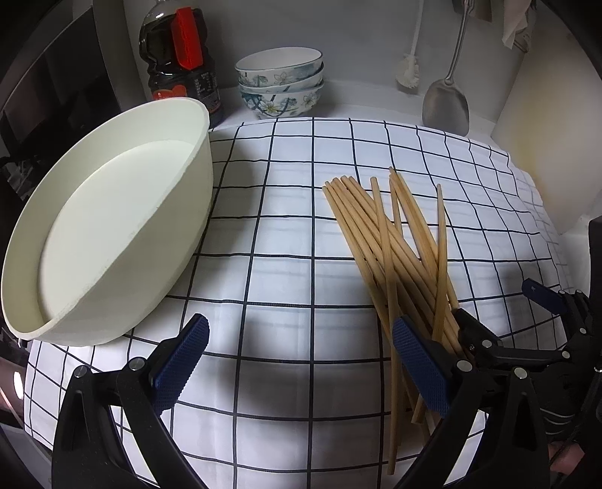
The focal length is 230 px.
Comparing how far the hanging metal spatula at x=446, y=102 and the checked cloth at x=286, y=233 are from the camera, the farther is the hanging metal spatula.
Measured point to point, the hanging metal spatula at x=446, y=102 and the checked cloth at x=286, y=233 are 31.4 centimetres apart.
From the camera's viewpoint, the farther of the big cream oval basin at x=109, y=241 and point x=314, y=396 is the big cream oval basin at x=109, y=241.
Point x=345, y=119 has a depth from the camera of 25.8 centimetres.
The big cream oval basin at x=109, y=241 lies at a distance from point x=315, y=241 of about 19.0 centimetres.
